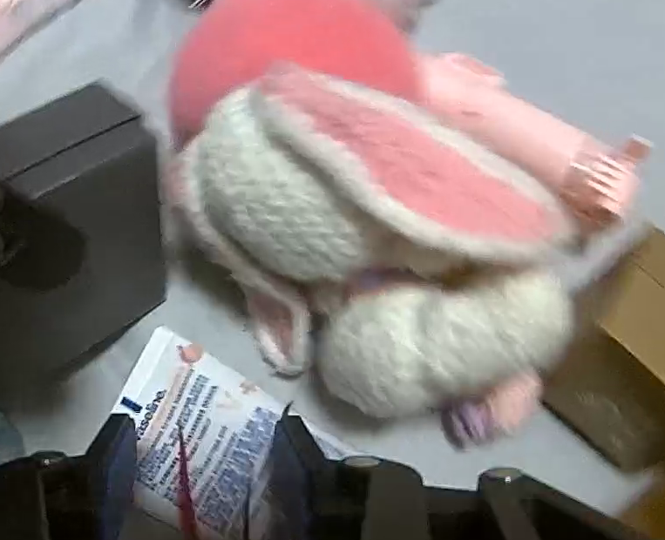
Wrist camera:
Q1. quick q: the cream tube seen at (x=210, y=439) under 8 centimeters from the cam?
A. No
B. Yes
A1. A. No

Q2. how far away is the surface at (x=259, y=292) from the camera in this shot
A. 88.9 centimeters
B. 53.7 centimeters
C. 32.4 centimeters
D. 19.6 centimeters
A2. D. 19.6 centimeters

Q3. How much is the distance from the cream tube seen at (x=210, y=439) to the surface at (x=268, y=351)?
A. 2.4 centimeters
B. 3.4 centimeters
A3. B. 3.4 centimeters

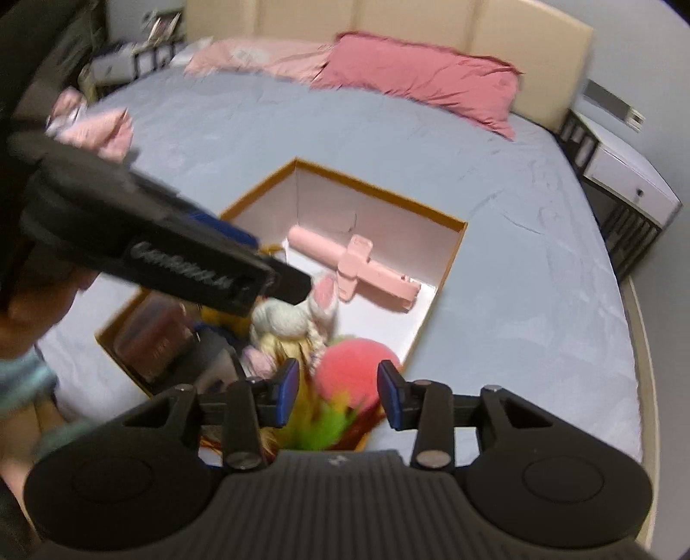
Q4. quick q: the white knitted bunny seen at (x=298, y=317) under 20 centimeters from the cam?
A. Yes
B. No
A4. B. No

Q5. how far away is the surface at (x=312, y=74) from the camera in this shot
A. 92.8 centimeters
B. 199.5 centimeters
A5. A. 92.8 centimeters

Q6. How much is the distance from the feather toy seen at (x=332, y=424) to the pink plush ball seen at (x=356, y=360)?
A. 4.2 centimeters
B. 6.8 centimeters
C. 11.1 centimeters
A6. B. 6.8 centimeters

